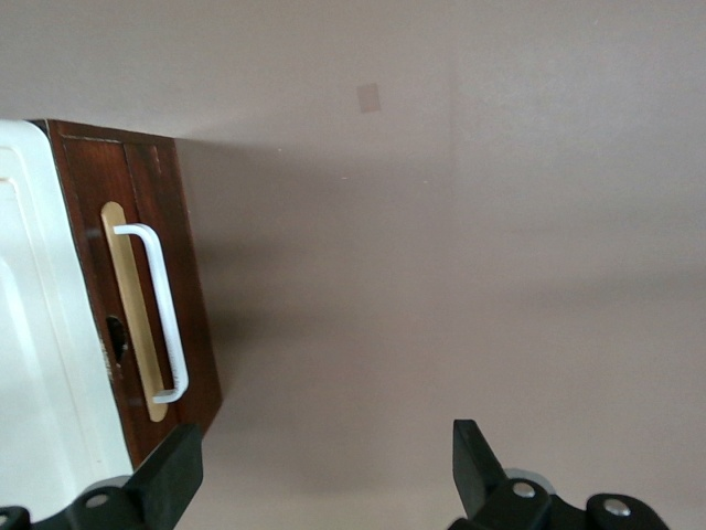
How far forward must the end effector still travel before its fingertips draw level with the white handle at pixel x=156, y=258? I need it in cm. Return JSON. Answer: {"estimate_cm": 21.8}
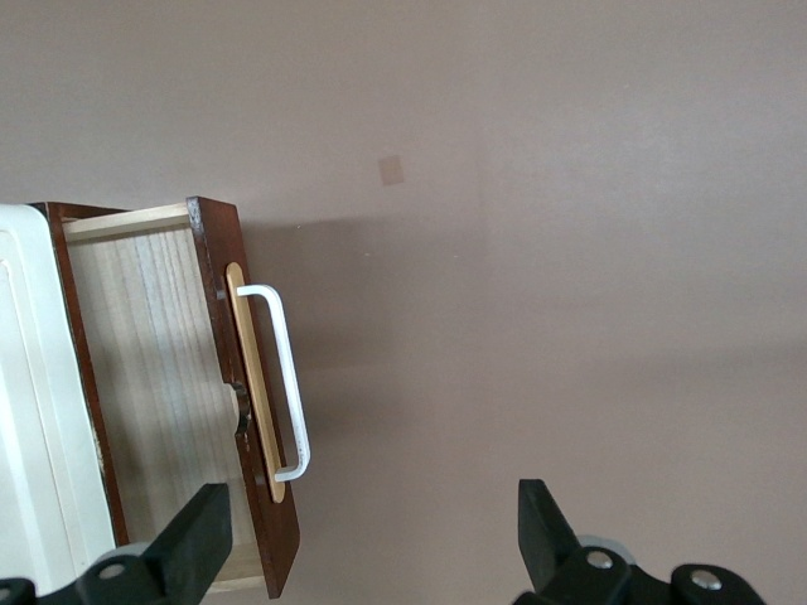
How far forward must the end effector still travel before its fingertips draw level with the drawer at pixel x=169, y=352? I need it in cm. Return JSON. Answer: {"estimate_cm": 24.5}
